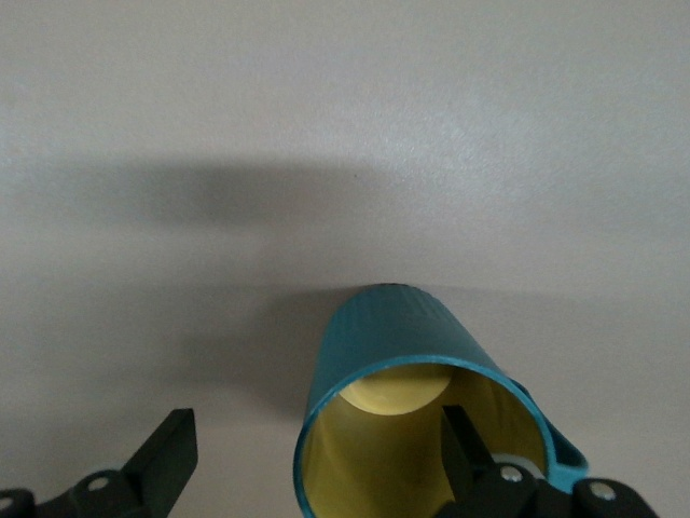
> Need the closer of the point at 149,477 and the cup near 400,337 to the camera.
point at 149,477
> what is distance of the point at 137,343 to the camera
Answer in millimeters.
216
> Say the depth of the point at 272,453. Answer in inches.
9.0
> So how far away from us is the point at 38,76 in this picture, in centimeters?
19.0
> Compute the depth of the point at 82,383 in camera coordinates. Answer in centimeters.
22.0
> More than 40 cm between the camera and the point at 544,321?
nope
